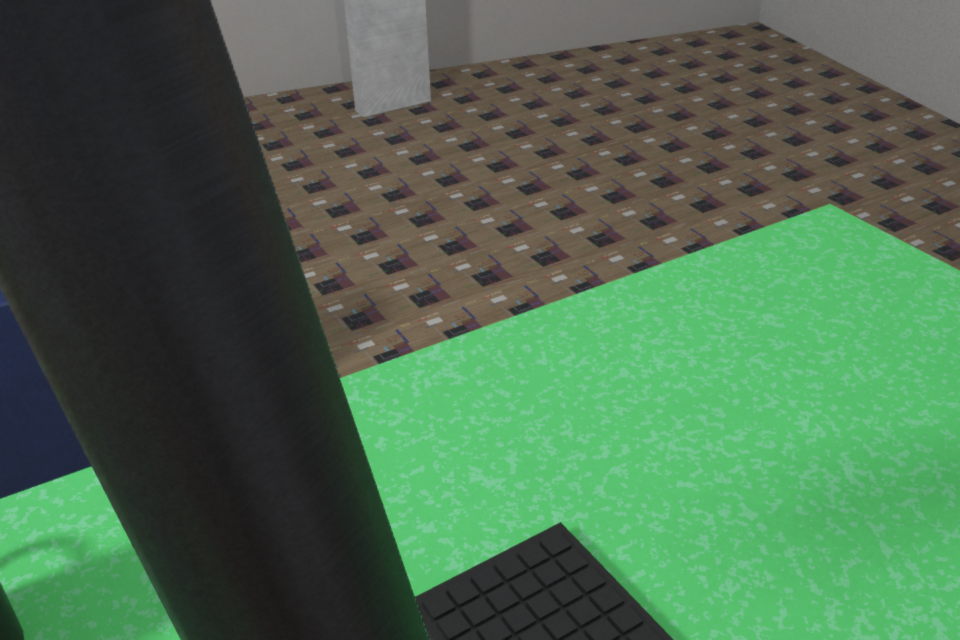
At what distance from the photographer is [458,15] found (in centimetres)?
349.4

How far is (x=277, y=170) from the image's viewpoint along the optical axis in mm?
2883

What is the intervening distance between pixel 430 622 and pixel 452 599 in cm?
2.3

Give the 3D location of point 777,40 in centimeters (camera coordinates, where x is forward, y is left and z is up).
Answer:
(374.9, -118.0, 110.9)

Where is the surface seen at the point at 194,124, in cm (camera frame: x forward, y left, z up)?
(17.0, 5.2, 3.5)

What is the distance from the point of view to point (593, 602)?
2.044 feet

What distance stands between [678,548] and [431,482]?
0.194 metres

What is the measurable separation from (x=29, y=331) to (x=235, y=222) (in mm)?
47

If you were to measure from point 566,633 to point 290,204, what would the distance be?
7.362ft

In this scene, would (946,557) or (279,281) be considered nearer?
(279,281)

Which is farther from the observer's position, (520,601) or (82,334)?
(520,601)

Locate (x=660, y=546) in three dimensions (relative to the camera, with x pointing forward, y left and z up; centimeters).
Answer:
(67.9, -13.0, -16.3)

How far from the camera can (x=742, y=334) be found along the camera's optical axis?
0.889 metres

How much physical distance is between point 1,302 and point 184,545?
1471 mm

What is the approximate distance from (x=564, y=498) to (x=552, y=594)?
0.342ft

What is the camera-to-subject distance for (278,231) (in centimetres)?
19.4

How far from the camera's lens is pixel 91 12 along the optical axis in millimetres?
154

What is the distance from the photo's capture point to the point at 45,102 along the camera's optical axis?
0.155 metres

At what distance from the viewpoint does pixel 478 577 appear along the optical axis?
0.638 metres

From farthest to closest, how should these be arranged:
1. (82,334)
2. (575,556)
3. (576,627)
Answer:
(575,556), (576,627), (82,334)

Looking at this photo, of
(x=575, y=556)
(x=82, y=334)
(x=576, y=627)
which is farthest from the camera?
(x=575, y=556)

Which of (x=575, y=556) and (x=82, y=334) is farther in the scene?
(x=575, y=556)

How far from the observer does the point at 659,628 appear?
1.985 ft
